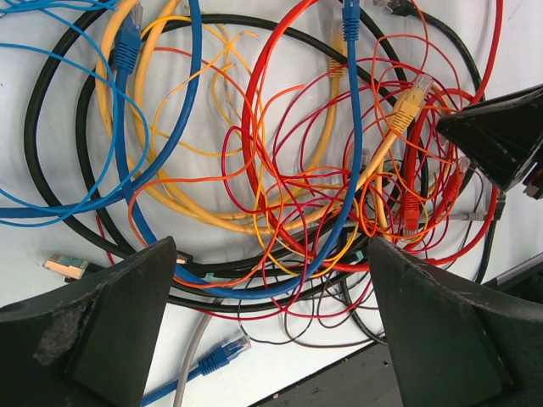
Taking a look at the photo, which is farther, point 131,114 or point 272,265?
point 272,265

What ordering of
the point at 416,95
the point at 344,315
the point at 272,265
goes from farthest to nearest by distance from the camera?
the point at 344,315 → the point at 272,265 → the point at 416,95

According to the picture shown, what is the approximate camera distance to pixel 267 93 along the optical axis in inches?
10.00

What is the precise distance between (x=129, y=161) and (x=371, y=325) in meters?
0.274

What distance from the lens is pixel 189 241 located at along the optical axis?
0.246m

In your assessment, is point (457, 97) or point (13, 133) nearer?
point (13, 133)

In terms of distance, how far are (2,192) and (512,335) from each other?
0.236 m

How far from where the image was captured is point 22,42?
0.189 metres

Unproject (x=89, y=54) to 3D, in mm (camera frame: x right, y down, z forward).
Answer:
(-113, -93, 201)

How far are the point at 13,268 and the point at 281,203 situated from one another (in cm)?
17.7

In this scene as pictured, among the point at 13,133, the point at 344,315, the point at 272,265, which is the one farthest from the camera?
the point at 344,315

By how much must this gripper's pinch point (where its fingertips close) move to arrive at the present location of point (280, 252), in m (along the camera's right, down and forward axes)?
(0.006, 0.018, 0.104)

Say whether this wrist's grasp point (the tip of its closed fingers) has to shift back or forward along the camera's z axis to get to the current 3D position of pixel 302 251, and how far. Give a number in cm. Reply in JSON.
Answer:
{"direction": "forward", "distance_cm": 9.8}

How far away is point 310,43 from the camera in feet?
0.822

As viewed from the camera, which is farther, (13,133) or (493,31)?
(493,31)

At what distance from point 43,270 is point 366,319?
279mm

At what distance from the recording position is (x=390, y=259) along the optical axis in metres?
0.122

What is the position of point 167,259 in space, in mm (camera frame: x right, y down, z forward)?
(-45, 22, 139)

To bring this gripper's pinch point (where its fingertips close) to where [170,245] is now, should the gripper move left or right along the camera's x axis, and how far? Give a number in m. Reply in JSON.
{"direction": "left", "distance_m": 0.043}

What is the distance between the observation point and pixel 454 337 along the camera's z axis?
7.9cm

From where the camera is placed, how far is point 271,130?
0.259m

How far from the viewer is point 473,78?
343 millimetres

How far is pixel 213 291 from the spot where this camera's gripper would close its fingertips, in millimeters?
92

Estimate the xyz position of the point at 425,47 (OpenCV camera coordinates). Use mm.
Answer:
(144, -151, 313)

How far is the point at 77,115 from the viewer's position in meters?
0.200

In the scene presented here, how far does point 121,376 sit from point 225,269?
5.50 inches

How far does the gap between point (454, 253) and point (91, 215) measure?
1.194 ft
